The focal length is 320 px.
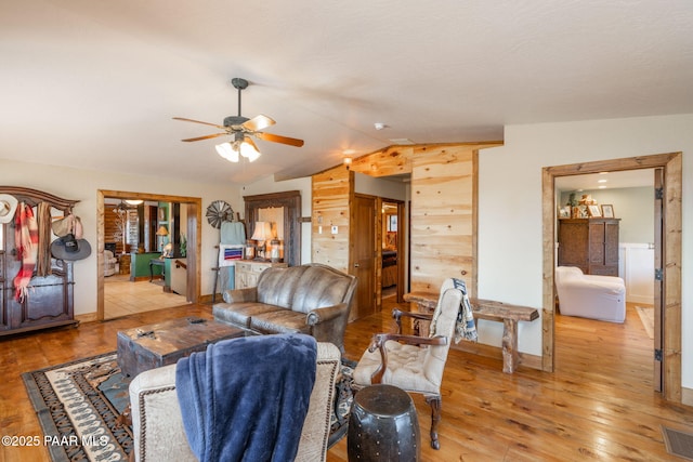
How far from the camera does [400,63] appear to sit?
228 cm

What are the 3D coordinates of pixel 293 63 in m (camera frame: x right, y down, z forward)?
(-0.40, -1.27, 2.41)

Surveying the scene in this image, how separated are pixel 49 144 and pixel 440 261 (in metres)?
5.22

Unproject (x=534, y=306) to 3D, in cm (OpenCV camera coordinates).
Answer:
(204, 82, 345)

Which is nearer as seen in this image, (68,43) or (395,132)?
(68,43)

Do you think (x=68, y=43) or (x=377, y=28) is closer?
(x=377, y=28)

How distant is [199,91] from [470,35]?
244 cm

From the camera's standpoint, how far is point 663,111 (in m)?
2.73

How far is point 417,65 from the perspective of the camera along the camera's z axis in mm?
2283

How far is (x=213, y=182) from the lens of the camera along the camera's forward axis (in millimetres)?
6480

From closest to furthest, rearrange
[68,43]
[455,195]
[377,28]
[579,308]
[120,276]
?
[377,28]
[68,43]
[455,195]
[579,308]
[120,276]

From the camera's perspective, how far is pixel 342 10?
1.72 metres

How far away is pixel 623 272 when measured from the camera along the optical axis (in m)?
6.57

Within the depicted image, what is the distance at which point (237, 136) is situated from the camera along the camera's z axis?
9.25 feet

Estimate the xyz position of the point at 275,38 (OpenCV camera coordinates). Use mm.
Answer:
(-461, -1252, 2064)

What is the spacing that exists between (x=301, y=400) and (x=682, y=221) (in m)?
3.46

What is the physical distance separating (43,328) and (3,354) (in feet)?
2.67

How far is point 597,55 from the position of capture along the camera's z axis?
196cm

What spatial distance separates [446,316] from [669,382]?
2.20 meters

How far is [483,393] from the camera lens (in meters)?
2.86

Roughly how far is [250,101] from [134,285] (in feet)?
24.6

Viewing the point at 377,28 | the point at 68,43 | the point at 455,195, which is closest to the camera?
the point at 377,28
